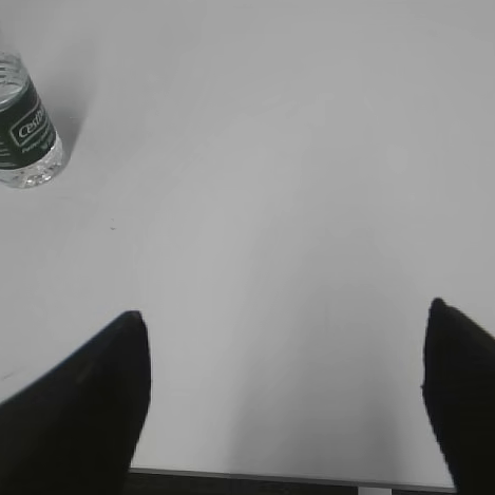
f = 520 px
I need to center on the green label at (11, 138). Shift left or right?
=> Left
would 50 centimetres of forward travel leave the gripper short of the green label at (11, 138)
Answer yes or no.
=> No
